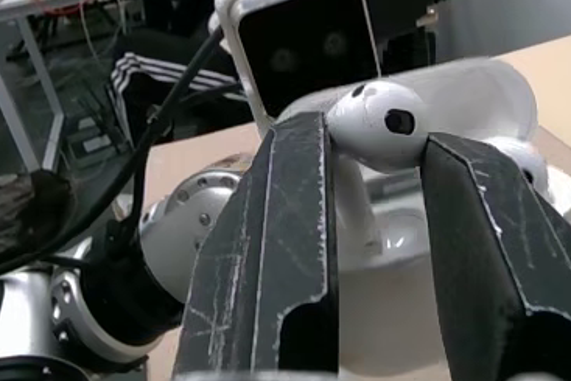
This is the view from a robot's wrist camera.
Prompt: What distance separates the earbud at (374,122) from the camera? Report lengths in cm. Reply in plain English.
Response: The camera sees the earbud at (374,122) at a depth of 9.6 cm.

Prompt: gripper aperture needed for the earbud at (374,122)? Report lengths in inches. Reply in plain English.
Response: The real width of the earbud at (374,122) is roughly 0.6 in.

